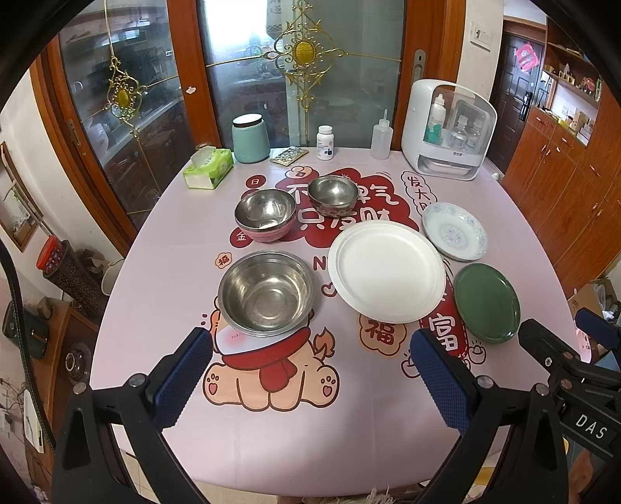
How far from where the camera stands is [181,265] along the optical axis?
1.478 feet

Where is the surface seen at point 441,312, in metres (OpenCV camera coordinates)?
(0.240, 0.089, 0.378)

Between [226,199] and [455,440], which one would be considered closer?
[455,440]

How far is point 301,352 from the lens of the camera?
347mm

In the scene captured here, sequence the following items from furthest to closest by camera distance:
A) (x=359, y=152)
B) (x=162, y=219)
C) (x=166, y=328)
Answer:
(x=359, y=152)
(x=162, y=219)
(x=166, y=328)

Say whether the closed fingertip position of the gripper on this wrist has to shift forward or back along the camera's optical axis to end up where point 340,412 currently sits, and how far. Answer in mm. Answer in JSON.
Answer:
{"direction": "forward", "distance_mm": 160}

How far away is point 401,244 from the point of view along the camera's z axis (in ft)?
1.53

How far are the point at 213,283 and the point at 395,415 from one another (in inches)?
15.20

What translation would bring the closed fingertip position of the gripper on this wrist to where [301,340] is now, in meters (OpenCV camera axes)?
(-0.012, 0.086, 0.230)

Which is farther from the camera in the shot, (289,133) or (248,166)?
(289,133)

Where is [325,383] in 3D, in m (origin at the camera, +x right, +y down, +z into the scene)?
(0.024, 0.176, 0.318)

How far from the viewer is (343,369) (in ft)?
1.08

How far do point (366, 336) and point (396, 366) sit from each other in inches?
2.74

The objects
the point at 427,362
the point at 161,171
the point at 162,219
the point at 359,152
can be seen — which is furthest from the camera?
the point at 161,171

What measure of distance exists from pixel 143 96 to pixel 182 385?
0.98 meters

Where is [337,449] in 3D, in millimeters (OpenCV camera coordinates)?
(40, 260, 257)

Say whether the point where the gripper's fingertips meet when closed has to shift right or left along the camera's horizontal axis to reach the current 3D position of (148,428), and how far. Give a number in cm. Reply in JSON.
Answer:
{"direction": "left", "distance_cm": 4.5}

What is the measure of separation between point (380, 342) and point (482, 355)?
0.20 m

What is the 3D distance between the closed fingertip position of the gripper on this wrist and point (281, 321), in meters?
0.26

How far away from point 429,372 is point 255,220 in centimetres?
43.5

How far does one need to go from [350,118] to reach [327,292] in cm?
61.0

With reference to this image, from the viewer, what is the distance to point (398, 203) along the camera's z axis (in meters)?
0.55

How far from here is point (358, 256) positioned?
455mm

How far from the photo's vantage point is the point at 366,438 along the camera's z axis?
26.4 centimetres

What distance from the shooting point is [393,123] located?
669 mm

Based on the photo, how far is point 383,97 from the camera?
613 mm

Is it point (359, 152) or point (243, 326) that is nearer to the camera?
point (243, 326)
